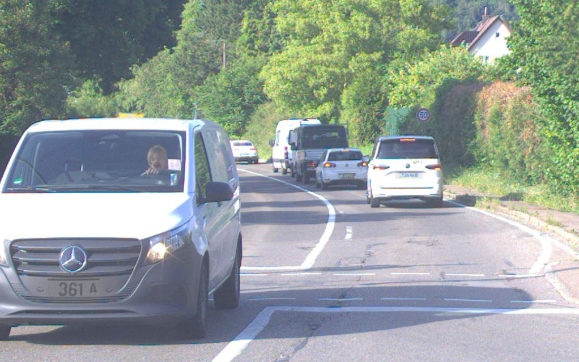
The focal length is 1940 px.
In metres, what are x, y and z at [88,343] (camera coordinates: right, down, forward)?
(-1.63, 1.31, 15.85)

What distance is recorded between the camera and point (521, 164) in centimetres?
6351

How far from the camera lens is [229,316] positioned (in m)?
16.9

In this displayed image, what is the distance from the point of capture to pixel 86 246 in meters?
16.2

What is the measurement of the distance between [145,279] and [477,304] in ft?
15.2

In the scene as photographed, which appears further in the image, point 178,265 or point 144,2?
point 144,2

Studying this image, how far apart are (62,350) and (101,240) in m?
1.05

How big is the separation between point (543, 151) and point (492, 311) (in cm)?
4050

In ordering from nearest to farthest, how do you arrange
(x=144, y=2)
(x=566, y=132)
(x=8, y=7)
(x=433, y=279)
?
(x=433, y=279) → (x=8, y=7) → (x=566, y=132) → (x=144, y=2)

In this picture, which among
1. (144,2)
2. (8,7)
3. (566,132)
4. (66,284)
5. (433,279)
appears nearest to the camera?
(66,284)

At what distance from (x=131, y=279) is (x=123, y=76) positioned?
6178cm

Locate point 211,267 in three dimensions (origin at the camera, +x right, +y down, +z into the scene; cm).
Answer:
(-65, 71, 1621)

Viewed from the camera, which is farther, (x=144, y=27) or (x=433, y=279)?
(x=144, y=27)

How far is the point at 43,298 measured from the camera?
1605 centimetres

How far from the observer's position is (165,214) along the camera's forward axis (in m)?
16.3

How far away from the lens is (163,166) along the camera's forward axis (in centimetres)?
1852

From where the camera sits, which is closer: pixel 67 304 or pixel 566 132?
pixel 67 304

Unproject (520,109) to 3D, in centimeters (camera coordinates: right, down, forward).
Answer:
(760, -233, 6348)

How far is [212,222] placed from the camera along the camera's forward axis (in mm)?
16350

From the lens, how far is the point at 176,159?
59.0 feet

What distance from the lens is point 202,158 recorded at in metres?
17.4

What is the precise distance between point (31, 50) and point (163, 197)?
2243cm

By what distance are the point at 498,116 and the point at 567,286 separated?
46571 mm
